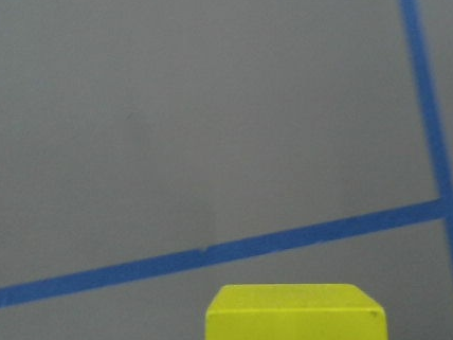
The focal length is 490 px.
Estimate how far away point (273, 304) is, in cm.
15.6
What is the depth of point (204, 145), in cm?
31.4
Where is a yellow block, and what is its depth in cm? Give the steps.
Position in the image: (305, 324)
Edge pixels: (206, 325), (385, 325)
Span in pixels = 385 - 206 = 179 px
True span ~ 5.4 cm
Depth = focal length * true span / span in pixels = 490 * 5.4 / 179 = 14.8 cm
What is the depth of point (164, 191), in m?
0.31
